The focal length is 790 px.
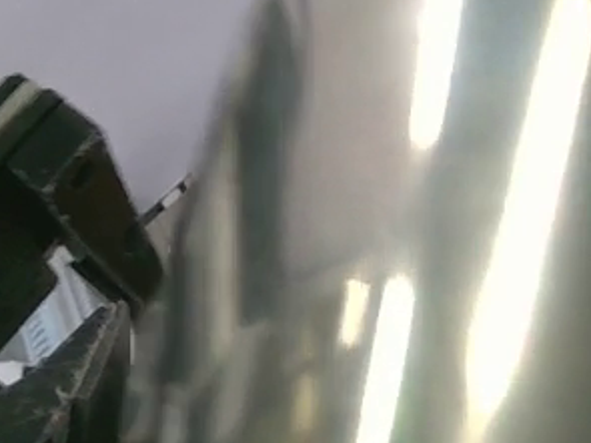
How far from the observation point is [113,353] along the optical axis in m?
0.115

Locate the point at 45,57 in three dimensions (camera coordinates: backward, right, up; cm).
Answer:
(-65.7, -21.5, 14.1)

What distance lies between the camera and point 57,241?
0.658 ft

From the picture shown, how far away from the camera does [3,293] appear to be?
0.196 metres

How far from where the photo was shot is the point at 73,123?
187 millimetres

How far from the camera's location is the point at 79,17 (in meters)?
0.648

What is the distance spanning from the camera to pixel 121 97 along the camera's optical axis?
2.336ft

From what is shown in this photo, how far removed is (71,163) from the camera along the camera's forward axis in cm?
18.3

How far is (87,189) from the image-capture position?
0.628 ft

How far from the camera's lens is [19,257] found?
195 mm
